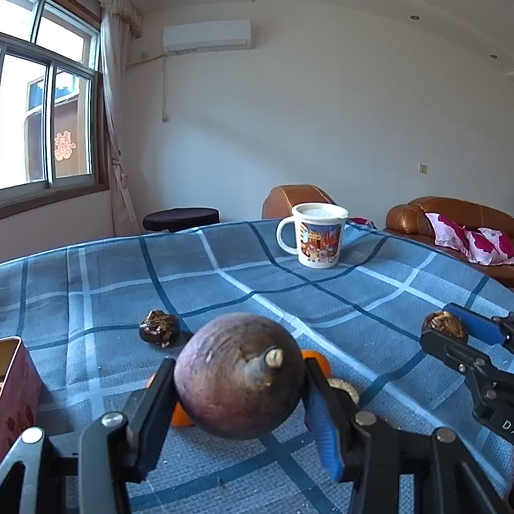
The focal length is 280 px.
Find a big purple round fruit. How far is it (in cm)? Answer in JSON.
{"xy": [240, 377], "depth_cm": 8.8}
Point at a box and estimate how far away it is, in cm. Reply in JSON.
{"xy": [3, 360], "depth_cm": 19.1}
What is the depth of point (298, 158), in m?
2.286
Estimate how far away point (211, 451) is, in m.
0.163
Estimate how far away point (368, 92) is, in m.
1.954
